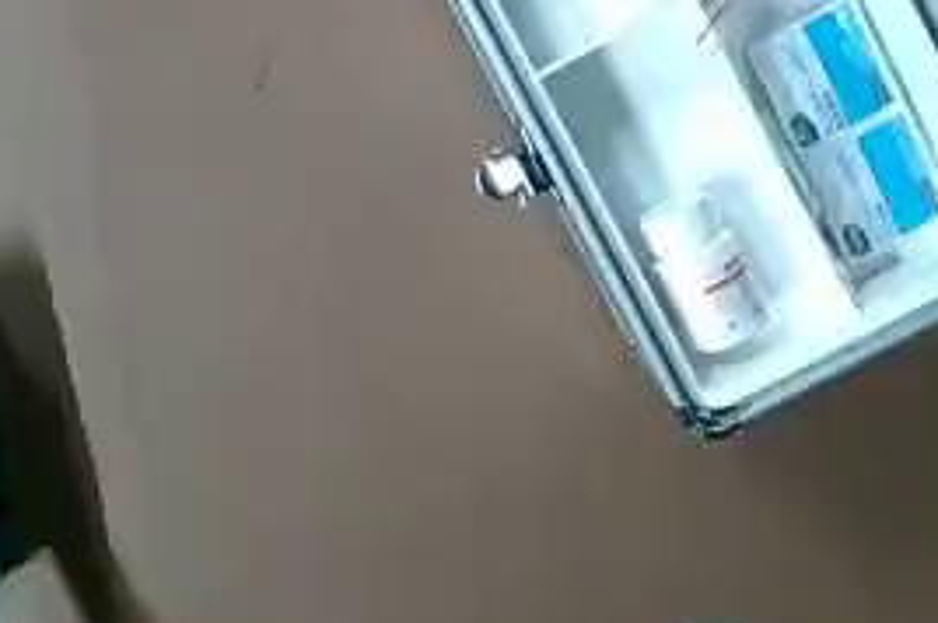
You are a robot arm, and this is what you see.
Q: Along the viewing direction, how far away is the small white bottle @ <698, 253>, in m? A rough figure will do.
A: 0.53 m, roughly.
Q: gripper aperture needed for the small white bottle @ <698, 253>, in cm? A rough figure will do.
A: 3 cm wide.
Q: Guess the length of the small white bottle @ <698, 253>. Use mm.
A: That's around 61 mm.
